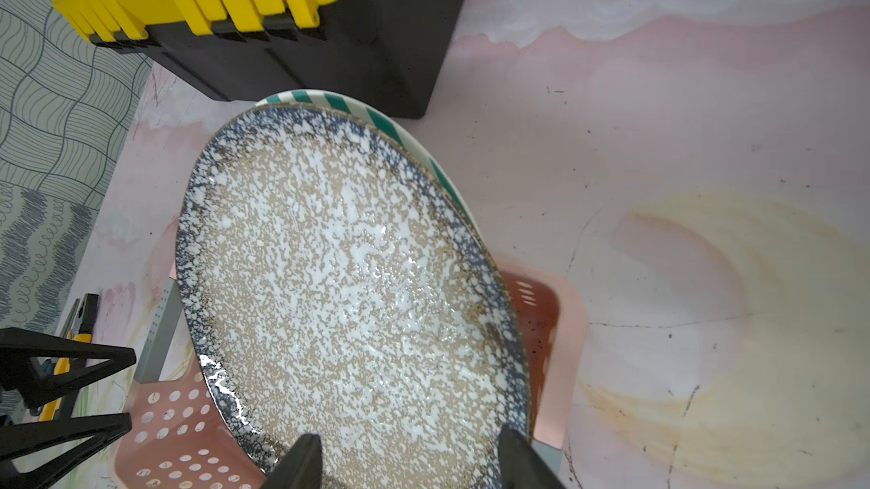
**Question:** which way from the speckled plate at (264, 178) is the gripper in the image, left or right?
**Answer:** Right.

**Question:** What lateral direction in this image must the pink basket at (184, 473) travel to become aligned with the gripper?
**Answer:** Right.

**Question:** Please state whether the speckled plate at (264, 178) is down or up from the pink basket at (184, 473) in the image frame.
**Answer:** Up.

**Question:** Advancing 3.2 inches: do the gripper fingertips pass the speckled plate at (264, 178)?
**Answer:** No.

